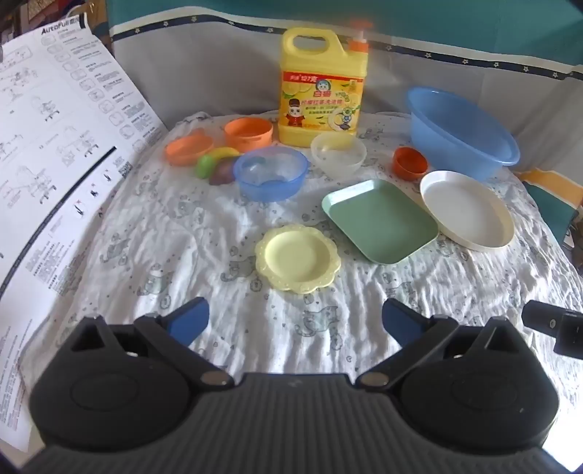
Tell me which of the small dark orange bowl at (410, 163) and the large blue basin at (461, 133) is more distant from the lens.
the large blue basin
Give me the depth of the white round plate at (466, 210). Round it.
approximately 0.40 m
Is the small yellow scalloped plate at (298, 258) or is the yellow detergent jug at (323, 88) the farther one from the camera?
the yellow detergent jug
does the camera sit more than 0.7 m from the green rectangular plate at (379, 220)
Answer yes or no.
no
